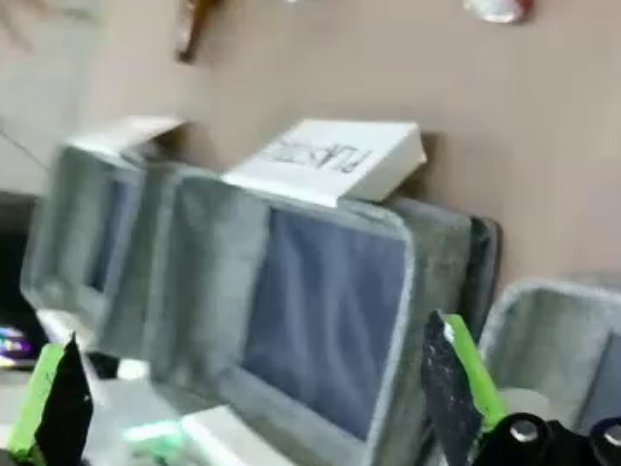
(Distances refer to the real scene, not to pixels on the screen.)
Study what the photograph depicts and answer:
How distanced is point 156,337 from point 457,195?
29.0 centimetres

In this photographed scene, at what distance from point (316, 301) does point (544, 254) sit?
0.658 ft

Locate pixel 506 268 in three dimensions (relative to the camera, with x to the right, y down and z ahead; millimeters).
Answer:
(137, 25, 422)

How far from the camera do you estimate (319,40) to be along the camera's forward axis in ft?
1.90

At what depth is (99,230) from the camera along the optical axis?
80.3 centimetres

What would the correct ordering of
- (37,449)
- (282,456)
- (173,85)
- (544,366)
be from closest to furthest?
(37,449) < (544,366) < (282,456) < (173,85)

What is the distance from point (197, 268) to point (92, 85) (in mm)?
514

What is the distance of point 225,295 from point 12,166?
1328 millimetres

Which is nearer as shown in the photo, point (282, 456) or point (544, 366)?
point (544, 366)

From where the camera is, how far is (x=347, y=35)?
21.86 inches

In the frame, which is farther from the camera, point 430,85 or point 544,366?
point 430,85

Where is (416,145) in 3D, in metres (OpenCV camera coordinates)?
(0.078, -0.062, 0.448)

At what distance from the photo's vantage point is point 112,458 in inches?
32.39

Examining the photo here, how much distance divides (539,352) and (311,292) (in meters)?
0.22

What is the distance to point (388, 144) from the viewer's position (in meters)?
0.43

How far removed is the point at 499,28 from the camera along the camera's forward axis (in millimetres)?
442

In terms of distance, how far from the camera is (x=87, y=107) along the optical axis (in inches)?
36.96

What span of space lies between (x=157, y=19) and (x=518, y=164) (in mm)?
567

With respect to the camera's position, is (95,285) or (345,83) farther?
(95,285)

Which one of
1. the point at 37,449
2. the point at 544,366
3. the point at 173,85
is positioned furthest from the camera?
the point at 173,85

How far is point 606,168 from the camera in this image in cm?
37.5

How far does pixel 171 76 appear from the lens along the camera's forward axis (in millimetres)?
745

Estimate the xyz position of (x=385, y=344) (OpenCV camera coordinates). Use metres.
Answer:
(0.058, 0.084, 0.470)
